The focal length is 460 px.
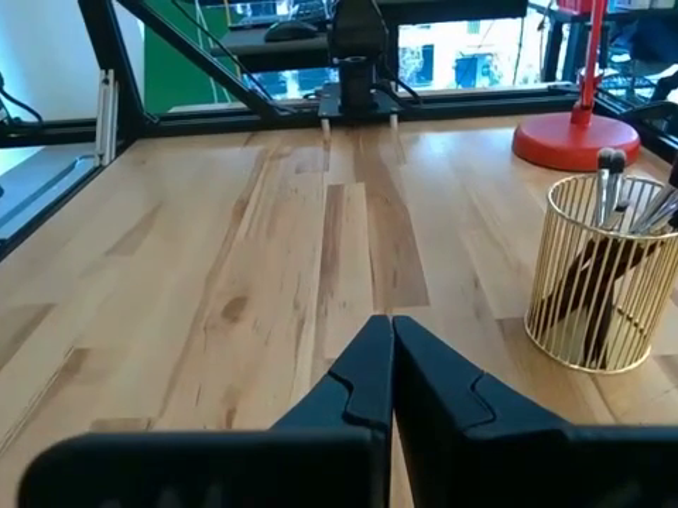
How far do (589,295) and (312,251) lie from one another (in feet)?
0.77

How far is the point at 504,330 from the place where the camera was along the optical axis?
0.32m

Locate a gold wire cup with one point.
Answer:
(605, 275)

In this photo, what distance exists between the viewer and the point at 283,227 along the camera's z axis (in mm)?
464

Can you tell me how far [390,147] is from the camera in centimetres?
63.3

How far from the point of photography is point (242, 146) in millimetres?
681

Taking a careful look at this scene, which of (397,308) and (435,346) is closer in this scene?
(435,346)

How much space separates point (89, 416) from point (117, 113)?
21.81 inches

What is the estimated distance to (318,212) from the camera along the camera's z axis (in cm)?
48.8

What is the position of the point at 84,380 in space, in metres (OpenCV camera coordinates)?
(-0.170, 0.085, 0.309)

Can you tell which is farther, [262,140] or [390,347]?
[262,140]

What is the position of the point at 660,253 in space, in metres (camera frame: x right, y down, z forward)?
(0.175, 0.000, 0.241)

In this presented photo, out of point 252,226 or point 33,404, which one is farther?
point 252,226

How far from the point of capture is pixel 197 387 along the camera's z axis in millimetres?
297

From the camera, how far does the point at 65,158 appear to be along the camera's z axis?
681 millimetres

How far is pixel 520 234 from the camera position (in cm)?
42.1

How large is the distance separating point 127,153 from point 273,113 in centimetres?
22.6

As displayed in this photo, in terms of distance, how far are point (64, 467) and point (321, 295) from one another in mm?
333
